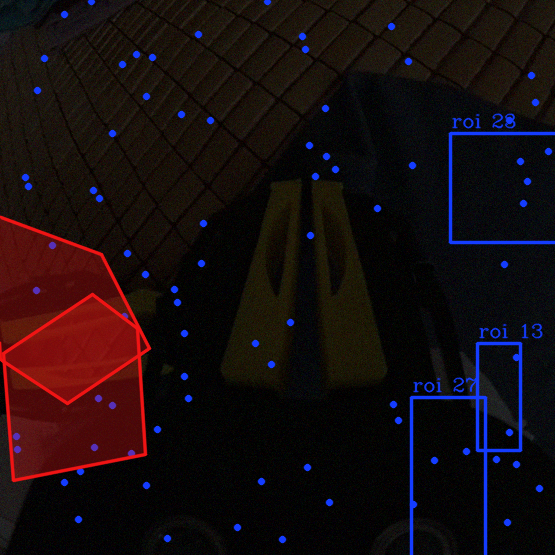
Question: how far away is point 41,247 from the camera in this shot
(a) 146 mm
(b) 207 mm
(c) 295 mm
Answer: (c)

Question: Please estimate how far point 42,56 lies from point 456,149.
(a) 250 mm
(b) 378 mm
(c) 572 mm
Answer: (c)

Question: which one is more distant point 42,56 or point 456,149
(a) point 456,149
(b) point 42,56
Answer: (b)

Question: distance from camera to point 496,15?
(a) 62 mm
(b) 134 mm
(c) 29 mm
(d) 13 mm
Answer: (b)

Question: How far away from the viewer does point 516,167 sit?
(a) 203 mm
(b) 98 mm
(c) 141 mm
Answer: (c)

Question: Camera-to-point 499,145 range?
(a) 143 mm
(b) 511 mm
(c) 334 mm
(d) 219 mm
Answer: (a)

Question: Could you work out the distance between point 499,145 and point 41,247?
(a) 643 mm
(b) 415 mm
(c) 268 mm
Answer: (b)

